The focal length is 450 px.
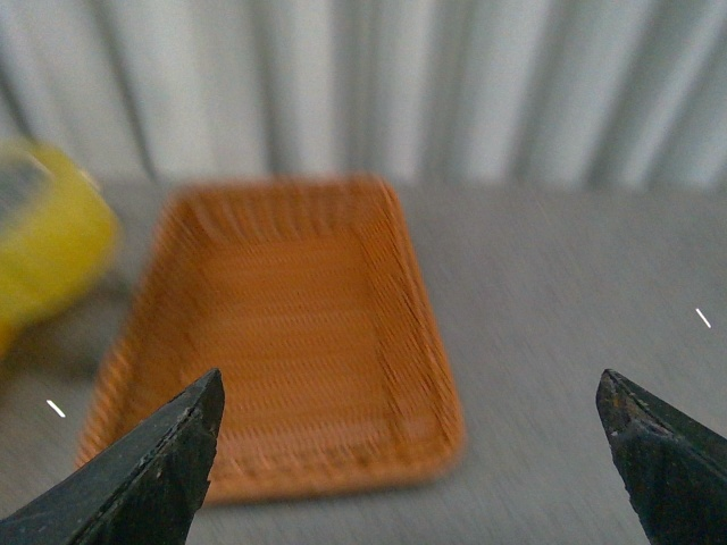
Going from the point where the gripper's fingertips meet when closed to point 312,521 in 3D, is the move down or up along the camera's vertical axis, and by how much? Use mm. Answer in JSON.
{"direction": "down", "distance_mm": 151}

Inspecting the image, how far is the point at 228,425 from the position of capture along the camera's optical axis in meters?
0.377

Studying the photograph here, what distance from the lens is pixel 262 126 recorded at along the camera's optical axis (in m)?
0.588

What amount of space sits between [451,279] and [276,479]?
0.301 metres

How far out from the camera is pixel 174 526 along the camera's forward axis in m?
0.079

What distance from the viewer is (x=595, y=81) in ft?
1.896

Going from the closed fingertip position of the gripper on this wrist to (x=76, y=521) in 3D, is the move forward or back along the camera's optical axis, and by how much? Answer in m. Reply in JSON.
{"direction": "back", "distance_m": 0.041}

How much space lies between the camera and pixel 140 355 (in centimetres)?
35.9

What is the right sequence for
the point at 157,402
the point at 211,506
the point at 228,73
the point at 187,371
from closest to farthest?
the point at 211,506 → the point at 157,402 → the point at 187,371 → the point at 228,73

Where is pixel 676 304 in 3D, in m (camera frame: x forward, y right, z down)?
(0.531, 0.370, 0.032)

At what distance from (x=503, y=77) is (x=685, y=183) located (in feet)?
1.066

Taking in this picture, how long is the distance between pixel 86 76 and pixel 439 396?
0.551 meters

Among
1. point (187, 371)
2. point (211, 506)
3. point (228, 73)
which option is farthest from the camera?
point (228, 73)

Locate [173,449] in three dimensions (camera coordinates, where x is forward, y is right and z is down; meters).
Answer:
(0.076, -0.032, 0.029)

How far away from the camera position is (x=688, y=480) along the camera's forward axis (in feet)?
0.237

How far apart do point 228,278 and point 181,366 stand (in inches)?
5.00

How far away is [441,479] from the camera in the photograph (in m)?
0.346

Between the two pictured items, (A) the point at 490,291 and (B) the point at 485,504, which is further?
(A) the point at 490,291

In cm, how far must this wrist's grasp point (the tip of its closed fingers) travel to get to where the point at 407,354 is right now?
30.6

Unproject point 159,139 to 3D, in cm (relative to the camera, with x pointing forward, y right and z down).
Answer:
(59.3, -27.0, -18.4)

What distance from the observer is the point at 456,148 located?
627mm

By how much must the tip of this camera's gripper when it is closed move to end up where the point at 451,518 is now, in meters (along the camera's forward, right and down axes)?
(0.222, 0.055, 0.150)

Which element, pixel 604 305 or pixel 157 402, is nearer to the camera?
pixel 157 402

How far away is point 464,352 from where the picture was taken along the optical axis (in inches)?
18.03

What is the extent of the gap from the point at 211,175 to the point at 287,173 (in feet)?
0.348

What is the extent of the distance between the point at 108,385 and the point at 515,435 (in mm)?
326

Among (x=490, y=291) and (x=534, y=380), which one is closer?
(x=534, y=380)
